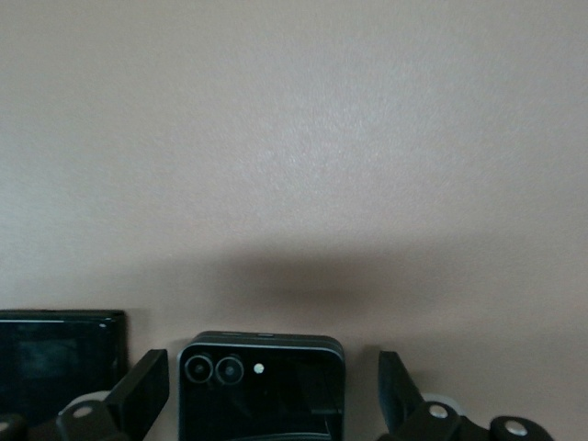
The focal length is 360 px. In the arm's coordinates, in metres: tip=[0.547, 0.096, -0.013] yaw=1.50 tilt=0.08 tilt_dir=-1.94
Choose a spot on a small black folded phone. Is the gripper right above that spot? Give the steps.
Small black folded phone: at (262, 386)
Where the gripper would land: (274, 359)
Error right in the image ≈ -0.004 m
Error up in the image ≈ -0.004 m
Image right, in the arm's axes = (cos(yaw), sin(yaw)) = (cos(1.50), sin(1.50)) = (0.071, 0.997)
Image up, in the arm's axes = (-sin(yaw), cos(yaw)) = (-0.997, 0.071)
Move = error right * image right + error up * image up = -0.004 * (0.071, 0.997) + (-0.004) * (-0.997, 0.071) = (0.004, -0.004) m
New position = tip + move = (0.547, 0.096) + (0.004, -0.004) = (0.551, 0.092) m
Length of the move = sqrt(0.004^2 + (-0.004)^2) = 0.006 m
Lined up (within 0.02 m)? 0.006 < 0.02, so yes
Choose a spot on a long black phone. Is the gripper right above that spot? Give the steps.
Long black phone: at (60, 362)
Where the gripper would land: (274, 359)
Error right in the image ≈ -0.095 m
Error up in the image ≈ 0.002 m
Image right, in the arm's axes = (cos(yaw), sin(yaw)) = (cos(1.50), sin(1.50)) = (0.071, 0.997)
Image up, in the arm's axes = (-sin(yaw), cos(yaw)) = (-0.997, 0.071)
Move = error right * image right + error up * image up = -0.095 * (0.071, 0.997) + 0.002 * (-0.997, 0.071) = (-0.009, -0.095) m
New position = tip + move = (0.547, 0.096) + (-0.009, -0.095) = (0.538, 0.001) m
Length of the move = sqrt((-0.009)^2 + (-0.095)^2) = 0.095 m
Lined up (within 0.02 m)? 0.095 >= 0.02, so no
